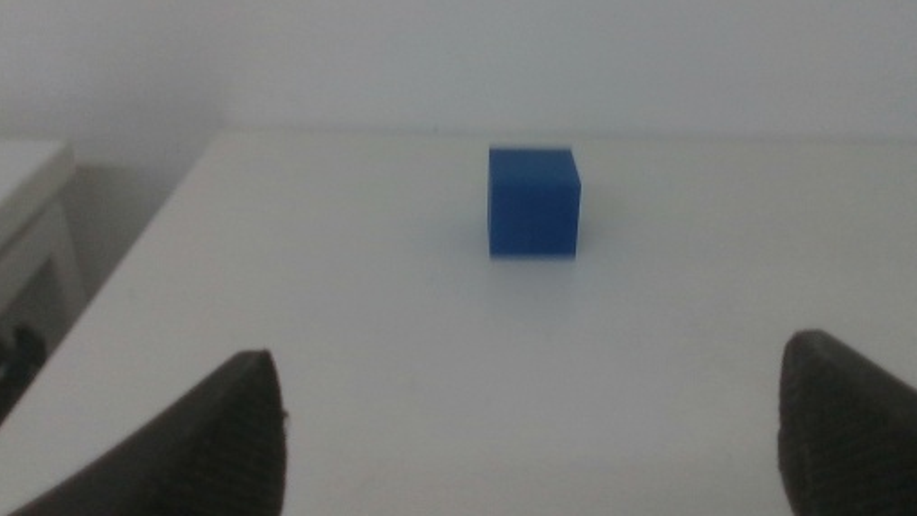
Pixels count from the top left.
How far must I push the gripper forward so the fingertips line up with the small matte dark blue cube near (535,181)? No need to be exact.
34 cm along the approach axis.
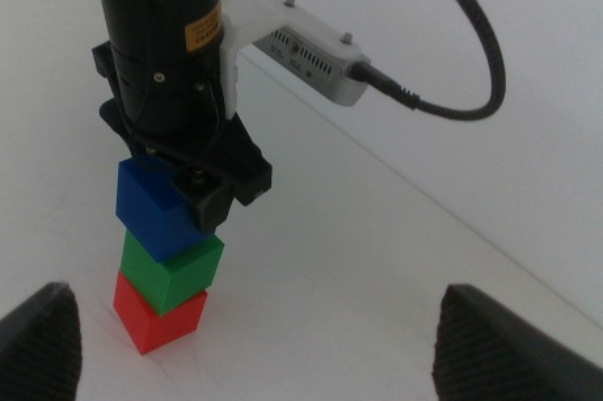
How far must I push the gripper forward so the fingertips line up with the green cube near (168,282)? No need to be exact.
25 cm along the approach axis.
